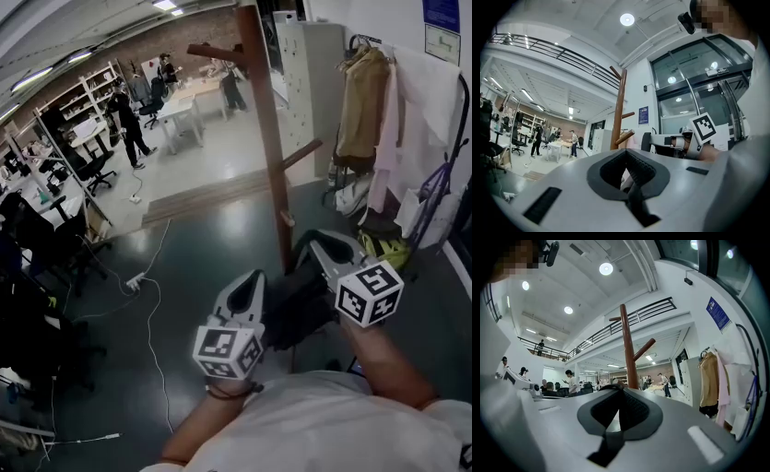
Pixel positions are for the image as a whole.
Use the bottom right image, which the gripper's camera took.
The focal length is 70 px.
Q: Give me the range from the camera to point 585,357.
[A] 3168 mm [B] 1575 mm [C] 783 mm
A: [A]
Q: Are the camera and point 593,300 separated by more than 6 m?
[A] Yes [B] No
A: [B]
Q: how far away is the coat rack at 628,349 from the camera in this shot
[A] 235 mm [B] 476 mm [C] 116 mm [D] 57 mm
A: [A]
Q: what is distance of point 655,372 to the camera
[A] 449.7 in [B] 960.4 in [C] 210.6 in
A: [C]
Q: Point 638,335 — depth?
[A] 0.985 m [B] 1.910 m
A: [B]
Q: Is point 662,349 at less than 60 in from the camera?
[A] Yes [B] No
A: [B]
